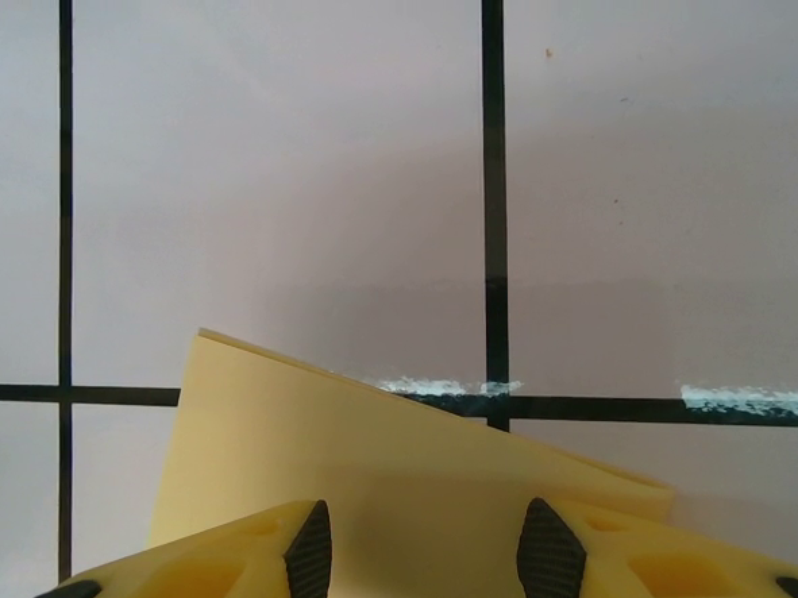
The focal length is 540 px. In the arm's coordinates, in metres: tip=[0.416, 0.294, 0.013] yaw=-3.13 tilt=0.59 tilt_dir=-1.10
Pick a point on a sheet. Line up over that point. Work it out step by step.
Sheet: at (396, 447)
Going straight down, the gripper lands at: (436, 522)
Offset right in the image ~ -0.007 m
Offset up in the image ~ 0.013 m
Image right, in the arm's axes = (cos(yaw), sin(yaw)) = (cos(-3.13), sin(-3.13)) = (-1.000, -0.012)
Image up, in the arm's axes = (-sin(yaw), cos(yaw)) = (0.012, -1.000)
Move = offset right * image right + offset up * image up = -0.007 * (-1.000, -0.012) + 0.013 * (0.012, -1.000) = (0.007, -0.013) m
New position = tip + move = (0.416, 0.294) + (0.007, -0.013) = (0.423, 0.281) m
Length of the move = sqrt(0.007**2 + (-0.013)**2) = 0.015 m
Lined up to begin with (within 0.02 m)? 0.015 < 0.02, so yes
